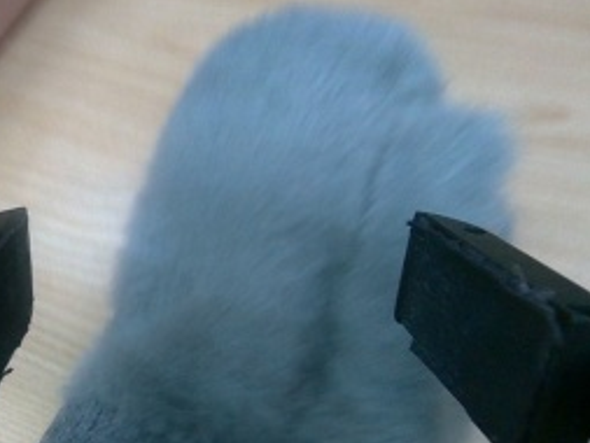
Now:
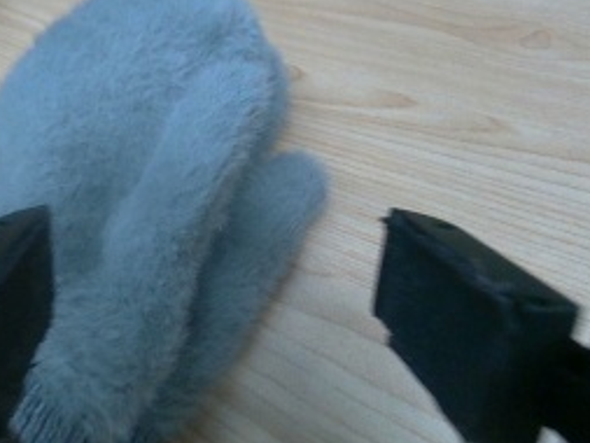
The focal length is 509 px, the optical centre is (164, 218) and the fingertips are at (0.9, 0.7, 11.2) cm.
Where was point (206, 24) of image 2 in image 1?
[378, 59]
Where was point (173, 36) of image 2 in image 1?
[350, 76]
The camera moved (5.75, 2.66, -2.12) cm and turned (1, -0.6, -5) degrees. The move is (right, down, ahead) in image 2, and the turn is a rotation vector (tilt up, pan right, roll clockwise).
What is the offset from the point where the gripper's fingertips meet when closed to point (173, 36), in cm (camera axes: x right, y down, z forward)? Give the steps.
Match in image 1: (350, 76)
Lens distortion: small
With the camera's turn undone = (350, 76) rotated by (-1, 0.6, 5) degrees = (367, 102)
Disparity in x = 367 − 173 = 194 px
Pixels from centre = 367 − 164 = 203 px
Depth = (focal length × move right − pixels from centre × move ahead) / disparity = (509 × 5.75 − 203 × (-2.12)) / 194 = (2926.75 − (-430.36)) / 194 = 3357.11 / 194 = 17.3 cm
Right of the camera = (x − centre x) × depth / focal length = (173 − 164) × 17.3 / 509 = 0.3 cm
Down from the camera = (y − centre y) × depth / focal length = (36 − 218) × 17.3 / 509 = -6.2 cm
Offset = (right, down, depth) − fingertips = (0.3, -6.2, 17.3) − (0.9, 0.7, 11.2) = (-0.6, -6.9, 6.1) cm
If I closed now, would that point be between the fingertips? no
